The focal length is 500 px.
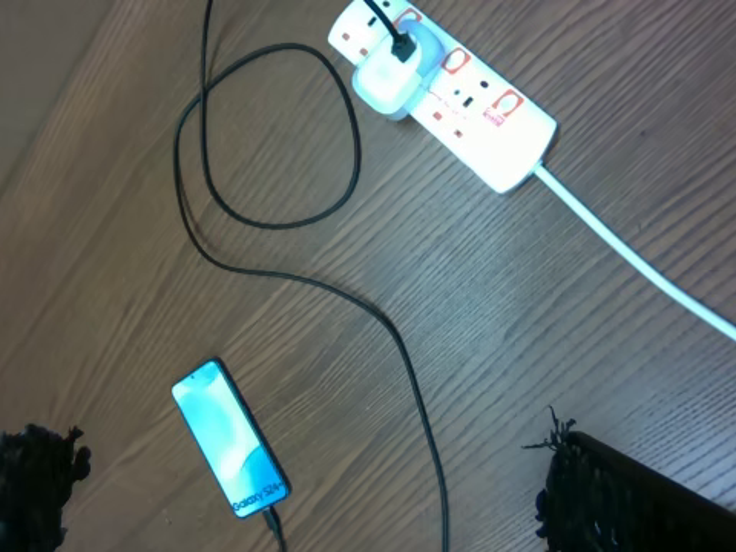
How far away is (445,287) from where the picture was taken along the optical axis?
0.436 m

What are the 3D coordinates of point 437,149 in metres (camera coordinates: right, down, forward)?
(0.058, -0.107, 0.430)

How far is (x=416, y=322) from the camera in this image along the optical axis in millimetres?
445

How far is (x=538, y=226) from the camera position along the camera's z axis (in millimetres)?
410

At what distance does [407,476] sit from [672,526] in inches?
16.31

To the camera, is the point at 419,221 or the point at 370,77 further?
the point at 419,221

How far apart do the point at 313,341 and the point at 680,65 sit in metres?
0.360

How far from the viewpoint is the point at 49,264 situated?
1.926 ft

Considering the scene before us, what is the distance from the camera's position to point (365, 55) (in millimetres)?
418

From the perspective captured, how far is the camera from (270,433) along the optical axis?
1.637 ft

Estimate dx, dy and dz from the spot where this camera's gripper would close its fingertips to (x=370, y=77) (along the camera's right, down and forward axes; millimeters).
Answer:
(12, -187, 290)

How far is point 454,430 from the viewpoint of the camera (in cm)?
44.1

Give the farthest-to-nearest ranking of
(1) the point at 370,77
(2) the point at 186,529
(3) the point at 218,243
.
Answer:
(2) the point at 186,529 → (3) the point at 218,243 → (1) the point at 370,77

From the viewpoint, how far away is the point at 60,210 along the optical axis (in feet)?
1.890

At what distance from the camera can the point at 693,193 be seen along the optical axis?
0.376m

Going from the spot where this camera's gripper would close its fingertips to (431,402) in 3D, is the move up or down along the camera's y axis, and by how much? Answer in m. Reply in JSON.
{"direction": "down", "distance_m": 0.077}

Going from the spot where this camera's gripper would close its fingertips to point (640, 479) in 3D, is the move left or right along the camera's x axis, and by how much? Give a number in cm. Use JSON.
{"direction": "right", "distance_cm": 5.0}

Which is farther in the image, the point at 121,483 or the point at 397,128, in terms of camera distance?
the point at 121,483

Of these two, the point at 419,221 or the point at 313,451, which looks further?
the point at 313,451

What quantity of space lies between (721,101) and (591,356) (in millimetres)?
199

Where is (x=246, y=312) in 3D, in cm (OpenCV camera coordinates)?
(-12.5, 3.7, 50.0)

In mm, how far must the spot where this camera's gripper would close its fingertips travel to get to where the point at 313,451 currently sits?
417

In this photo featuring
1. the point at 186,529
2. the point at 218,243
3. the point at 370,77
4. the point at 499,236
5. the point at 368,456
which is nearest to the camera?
the point at 370,77

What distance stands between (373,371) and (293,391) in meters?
0.087

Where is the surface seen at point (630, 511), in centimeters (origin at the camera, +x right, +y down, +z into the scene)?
(3.9, 3.5, 7.8)

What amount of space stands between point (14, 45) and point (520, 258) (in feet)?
1.817

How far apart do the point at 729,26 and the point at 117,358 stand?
2.077ft
